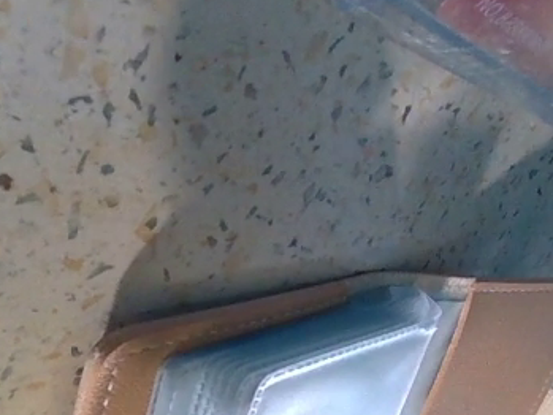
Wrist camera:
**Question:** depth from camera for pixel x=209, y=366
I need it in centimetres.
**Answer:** 9.4cm

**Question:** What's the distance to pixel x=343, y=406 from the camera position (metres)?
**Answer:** 0.119m

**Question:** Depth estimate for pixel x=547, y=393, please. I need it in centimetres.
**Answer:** 20.0cm

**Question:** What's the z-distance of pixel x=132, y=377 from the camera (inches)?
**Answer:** 3.4in

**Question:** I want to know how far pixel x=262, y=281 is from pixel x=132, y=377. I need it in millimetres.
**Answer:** 31mm

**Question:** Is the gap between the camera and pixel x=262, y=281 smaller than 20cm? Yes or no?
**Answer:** Yes

